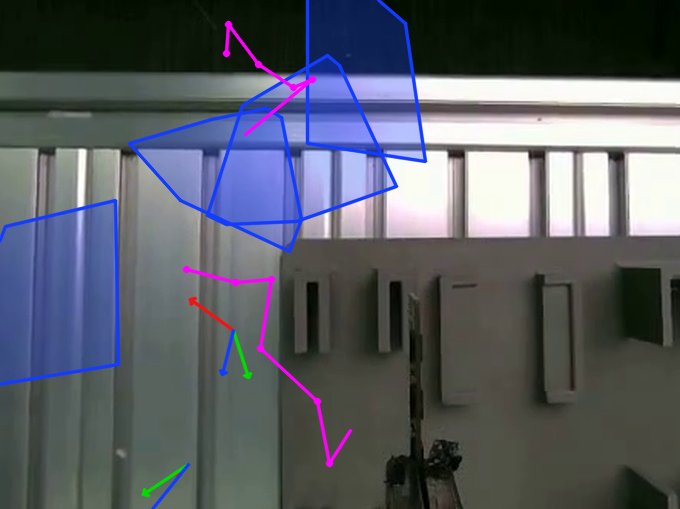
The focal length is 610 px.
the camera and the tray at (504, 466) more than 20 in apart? no
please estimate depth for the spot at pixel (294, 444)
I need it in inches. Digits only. 11.4
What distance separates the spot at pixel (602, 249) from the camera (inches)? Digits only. 11.1
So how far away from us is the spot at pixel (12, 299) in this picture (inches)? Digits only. 11.8
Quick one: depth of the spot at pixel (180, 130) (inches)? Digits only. 11.8
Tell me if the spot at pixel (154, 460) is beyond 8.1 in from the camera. yes
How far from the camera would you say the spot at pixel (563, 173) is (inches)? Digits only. 11.5
